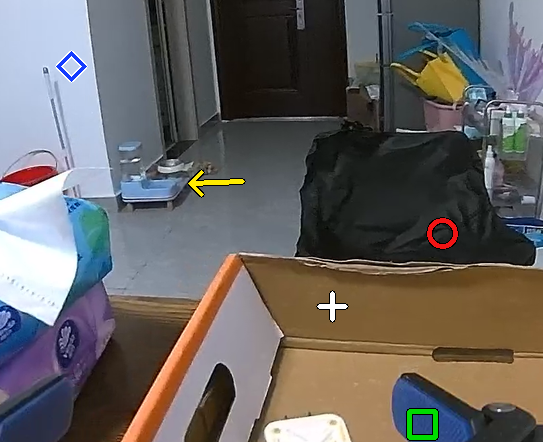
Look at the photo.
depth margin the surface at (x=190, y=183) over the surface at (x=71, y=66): 61.5 cm
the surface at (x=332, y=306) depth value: 32.3 cm
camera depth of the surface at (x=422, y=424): 11.6 cm
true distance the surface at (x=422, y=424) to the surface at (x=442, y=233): 122.1 cm
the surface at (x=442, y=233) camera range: 126.7 cm
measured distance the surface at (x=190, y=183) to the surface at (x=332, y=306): 271.2 cm
